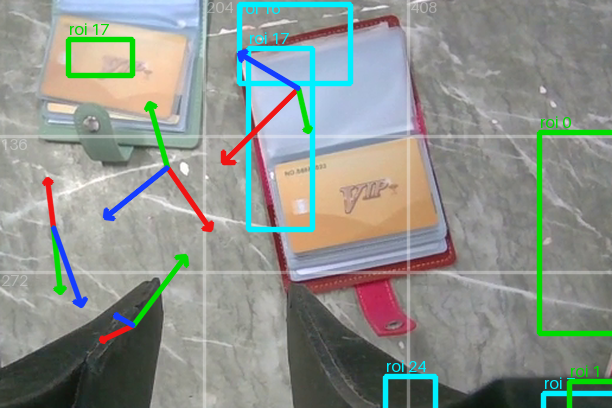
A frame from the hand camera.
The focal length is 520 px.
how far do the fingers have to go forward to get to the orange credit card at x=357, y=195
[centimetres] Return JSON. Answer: {"result_cm": 12.8}
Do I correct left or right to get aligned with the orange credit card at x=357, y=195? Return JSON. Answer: {"result": "right"}
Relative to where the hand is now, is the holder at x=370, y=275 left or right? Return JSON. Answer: {"result": "right"}
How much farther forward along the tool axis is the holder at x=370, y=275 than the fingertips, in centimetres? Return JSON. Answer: {"result_cm": 9.6}
